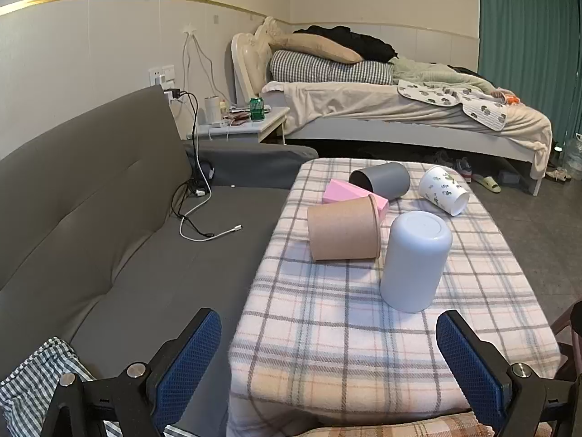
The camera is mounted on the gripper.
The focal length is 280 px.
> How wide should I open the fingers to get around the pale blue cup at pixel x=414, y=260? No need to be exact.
roughly 65 mm
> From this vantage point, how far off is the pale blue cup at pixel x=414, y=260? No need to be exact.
Maybe 275 mm.
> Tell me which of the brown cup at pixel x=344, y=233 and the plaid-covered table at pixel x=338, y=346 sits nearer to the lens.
The plaid-covered table sits closer.
